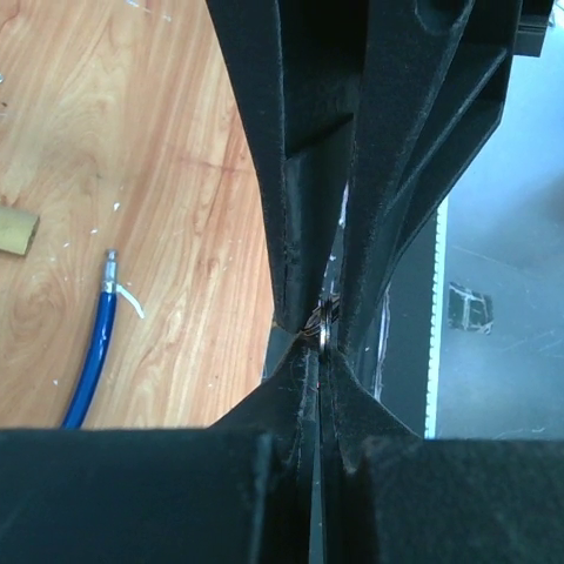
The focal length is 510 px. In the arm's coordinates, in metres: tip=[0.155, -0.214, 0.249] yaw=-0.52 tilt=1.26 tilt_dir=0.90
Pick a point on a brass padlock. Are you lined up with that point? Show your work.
Brass padlock: pixel (8, 230)
Where the gripper would land if it went straight down: (175, 419)
Offset right in the picture ≈ -0.124 m
Offset up in the picture ≈ 0.111 m
Picture right, in the arm's axes = (cos(yaw), sin(yaw)) = (cos(-0.52), sin(-0.52)) = (0.868, -0.497)
Picture up, in the arm's axes = (-sin(yaw), cos(yaw)) = (0.497, 0.868)
Move = offset right * picture right + offset up * picture up = -0.124 * (0.868, -0.497) + 0.111 * (0.497, 0.868) = (-0.052, 0.158) m
Target = tip + move = (0.155, -0.214) + (-0.052, 0.158) = (0.103, -0.056) m
Distance to move = sqrt((-0.052)^2 + 0.158^2) = 0.166 m
Lined up (within 0.02 m)? 0.166 >= 0.02, so no
